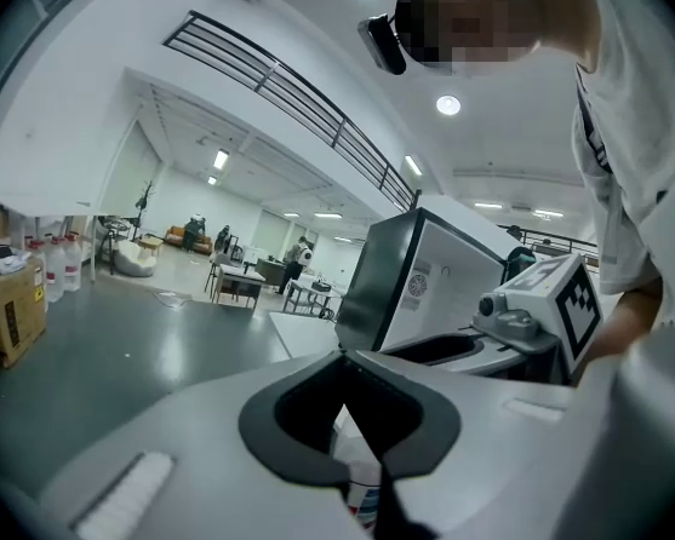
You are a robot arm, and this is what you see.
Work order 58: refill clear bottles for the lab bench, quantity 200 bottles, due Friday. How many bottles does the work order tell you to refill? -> 200 bottles
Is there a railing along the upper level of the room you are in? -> Yes, a dark railing runs along the upper level.
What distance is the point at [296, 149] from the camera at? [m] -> about 2.29 metres
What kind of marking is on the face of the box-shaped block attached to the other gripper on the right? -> A black-and-white square marker
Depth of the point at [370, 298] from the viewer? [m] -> about 0.52 metres
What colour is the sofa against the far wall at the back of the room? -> Orange-brown
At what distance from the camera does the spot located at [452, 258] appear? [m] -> about 0.59 metres
